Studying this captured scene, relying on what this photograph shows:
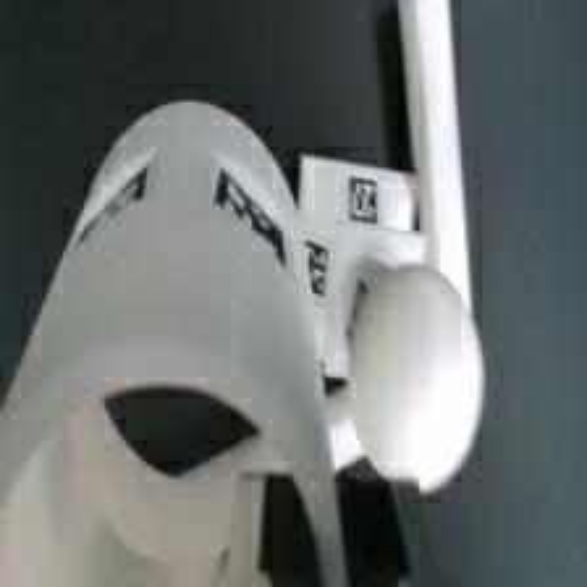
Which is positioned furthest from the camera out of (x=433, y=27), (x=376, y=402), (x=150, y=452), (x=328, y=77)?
(x=150, y=452)

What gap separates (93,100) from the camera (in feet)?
0.901

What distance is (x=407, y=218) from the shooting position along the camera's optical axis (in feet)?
0.979

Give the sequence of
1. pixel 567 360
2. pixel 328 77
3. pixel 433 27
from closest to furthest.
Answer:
pixel 433 27
pixel 328 77
pixel 567 360

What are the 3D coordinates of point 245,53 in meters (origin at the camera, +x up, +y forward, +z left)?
(0.090, 0.282, 0.036)

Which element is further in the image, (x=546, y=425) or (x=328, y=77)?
(x=546, y=425)

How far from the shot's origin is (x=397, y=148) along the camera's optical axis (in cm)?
30.5

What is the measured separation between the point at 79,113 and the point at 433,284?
0.232 meters

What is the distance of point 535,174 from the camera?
0.322m

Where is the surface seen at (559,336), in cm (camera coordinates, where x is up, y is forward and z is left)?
(-2.3, 34.7, -21.9)

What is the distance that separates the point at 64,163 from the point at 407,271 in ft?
0.749

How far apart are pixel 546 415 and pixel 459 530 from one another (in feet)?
0.304

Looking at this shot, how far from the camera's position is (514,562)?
37.7 centimetres

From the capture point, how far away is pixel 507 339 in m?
0.341

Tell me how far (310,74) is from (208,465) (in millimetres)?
181

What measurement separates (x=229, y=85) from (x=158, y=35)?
48 millimetres

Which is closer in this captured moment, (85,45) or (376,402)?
(376,402)

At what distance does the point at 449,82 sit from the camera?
27.1 centimetres

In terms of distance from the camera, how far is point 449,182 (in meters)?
0.283

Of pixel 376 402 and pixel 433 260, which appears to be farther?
pixel 433 260

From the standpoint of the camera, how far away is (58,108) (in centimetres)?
27.3

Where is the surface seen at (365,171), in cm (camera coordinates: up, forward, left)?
(4.7, 29.4, -4.8)
